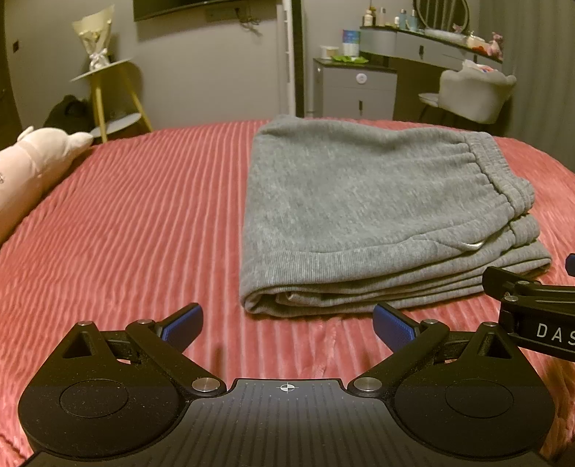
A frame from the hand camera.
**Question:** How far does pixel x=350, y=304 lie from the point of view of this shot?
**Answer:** 192 millimeters.

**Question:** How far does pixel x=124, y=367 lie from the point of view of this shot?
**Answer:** 60 millimeters.

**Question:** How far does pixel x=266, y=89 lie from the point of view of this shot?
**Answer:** 1576 millimeters.

